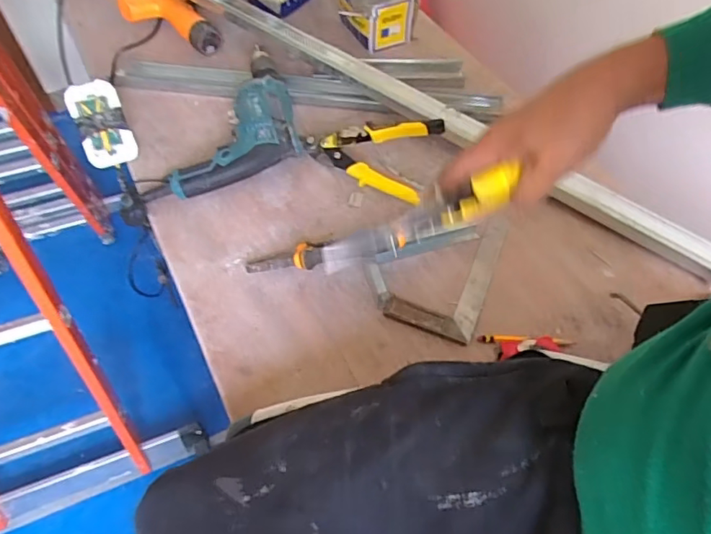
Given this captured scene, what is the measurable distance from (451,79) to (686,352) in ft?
2.170

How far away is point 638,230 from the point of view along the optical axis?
682mm

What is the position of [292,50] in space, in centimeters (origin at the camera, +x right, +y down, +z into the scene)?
(-10.3, -35.5, 86.9)

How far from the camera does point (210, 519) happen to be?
416 mm

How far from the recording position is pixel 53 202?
4.459 ft

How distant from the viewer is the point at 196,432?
3.786 ft

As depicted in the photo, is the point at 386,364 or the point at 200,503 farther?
the point at 386,364

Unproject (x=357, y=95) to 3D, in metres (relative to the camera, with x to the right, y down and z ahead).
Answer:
(0.003, -0.267, 0.826)

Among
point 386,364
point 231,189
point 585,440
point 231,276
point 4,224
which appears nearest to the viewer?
point 585,440

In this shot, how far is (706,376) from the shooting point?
27.7 centimetres

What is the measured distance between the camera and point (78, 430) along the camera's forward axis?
104.2cm

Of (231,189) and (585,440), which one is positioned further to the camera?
(231,189)

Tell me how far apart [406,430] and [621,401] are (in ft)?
0.536

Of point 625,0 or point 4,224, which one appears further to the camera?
point 625,0

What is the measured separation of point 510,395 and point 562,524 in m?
0.098

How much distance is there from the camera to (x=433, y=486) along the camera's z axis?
389 millimetres

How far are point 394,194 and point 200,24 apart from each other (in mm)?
468

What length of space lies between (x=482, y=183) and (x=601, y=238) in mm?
331

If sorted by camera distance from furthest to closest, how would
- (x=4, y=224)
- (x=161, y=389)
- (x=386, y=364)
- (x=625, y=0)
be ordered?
(x=625, y=0)
(x=161, y=389)
(x=4, y=224)
(x=386, y=364)

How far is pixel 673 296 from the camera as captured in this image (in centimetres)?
64.4

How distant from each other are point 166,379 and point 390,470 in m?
1.009

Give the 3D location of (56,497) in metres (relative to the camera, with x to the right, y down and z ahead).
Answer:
(-0.627, 0.483, 1.112)

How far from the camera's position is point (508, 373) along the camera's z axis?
17.45 inches
